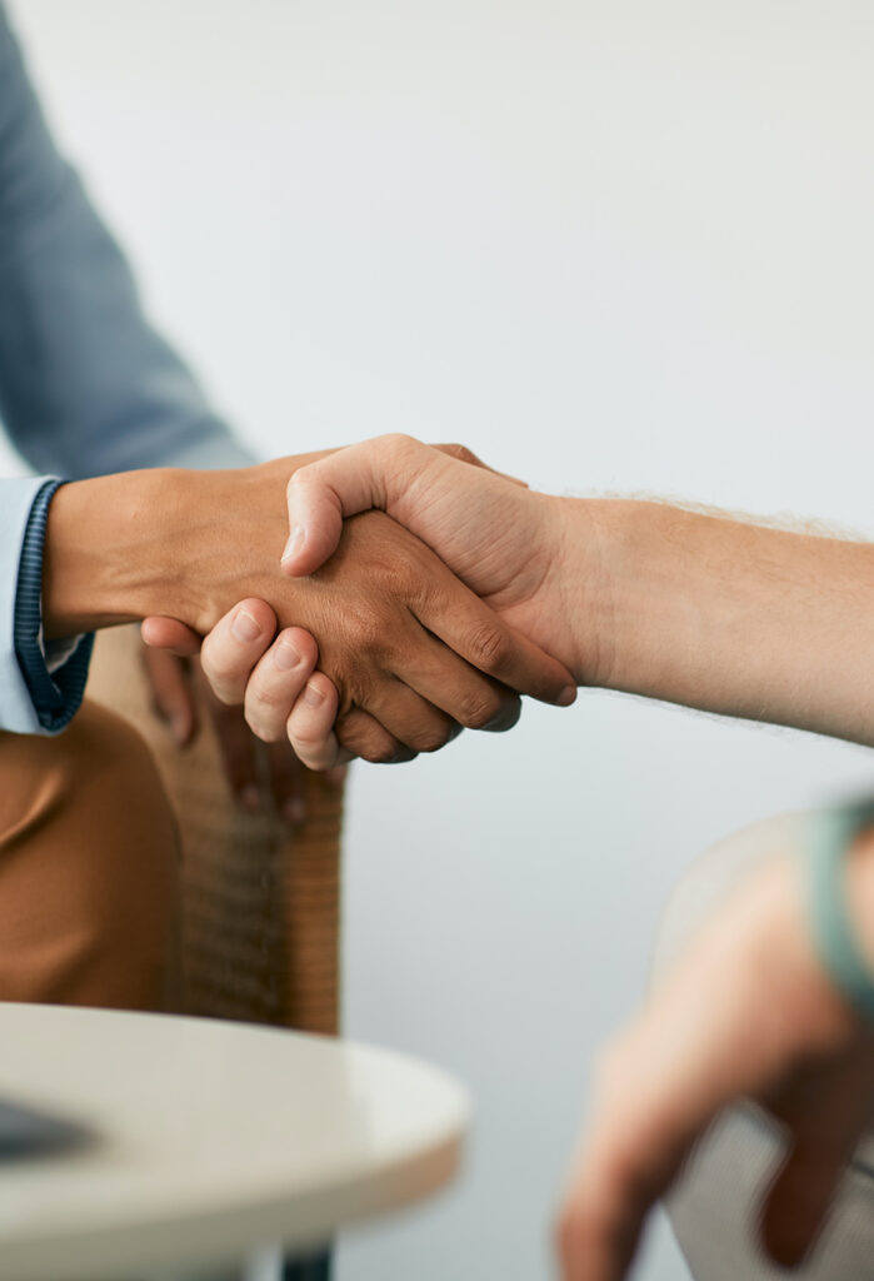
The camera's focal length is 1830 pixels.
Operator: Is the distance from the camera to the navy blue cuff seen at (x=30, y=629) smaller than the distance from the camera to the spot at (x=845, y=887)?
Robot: No.
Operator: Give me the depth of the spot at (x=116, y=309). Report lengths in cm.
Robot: ~101.6cm.
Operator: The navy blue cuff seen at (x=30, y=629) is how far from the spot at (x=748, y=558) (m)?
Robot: ~0.290m.
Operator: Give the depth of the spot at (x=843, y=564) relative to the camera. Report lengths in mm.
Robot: ~748mm.
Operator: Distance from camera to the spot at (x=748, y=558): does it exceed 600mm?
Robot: Yes.
